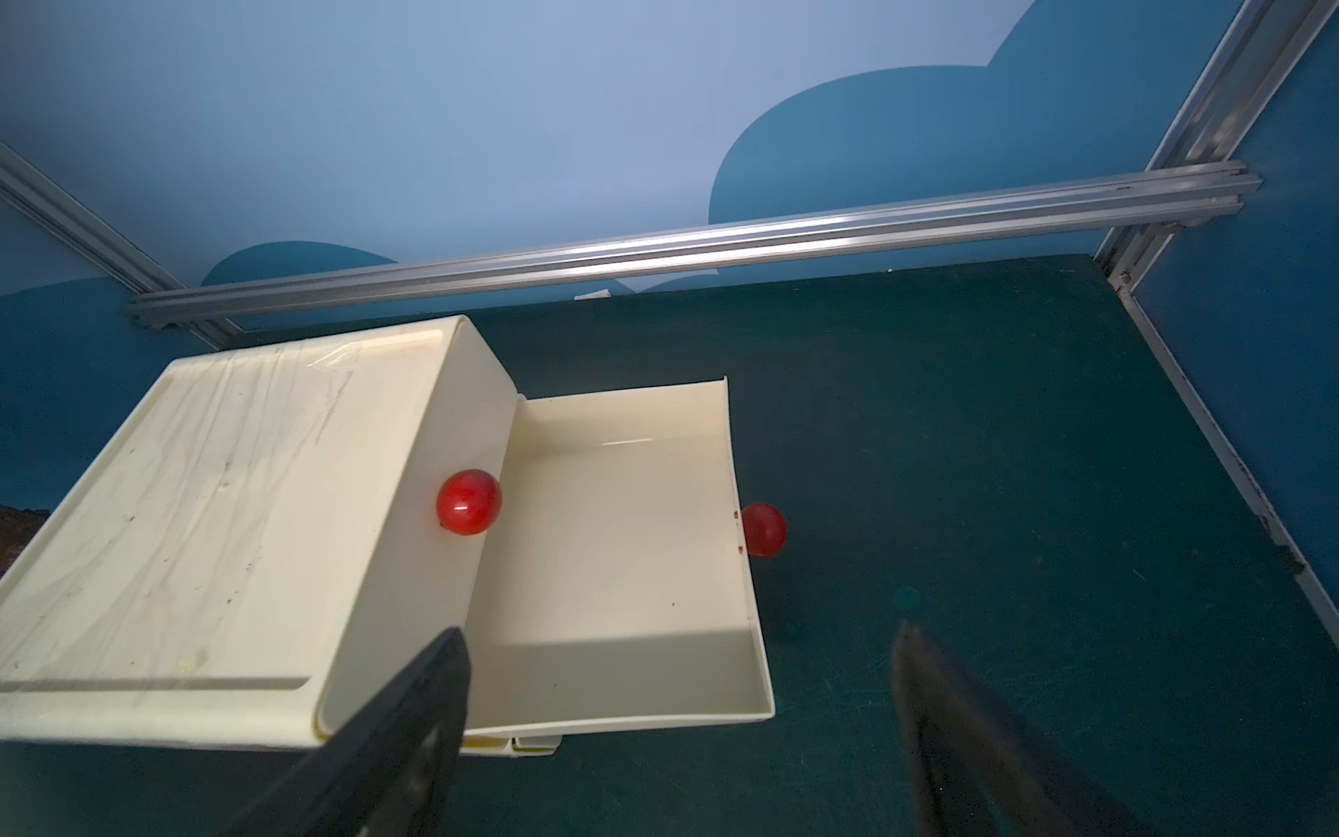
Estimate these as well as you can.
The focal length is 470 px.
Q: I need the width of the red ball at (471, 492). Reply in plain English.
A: Somewhere near 1.2 inches.
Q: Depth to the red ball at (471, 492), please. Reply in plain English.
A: It's 9.6 inches away.
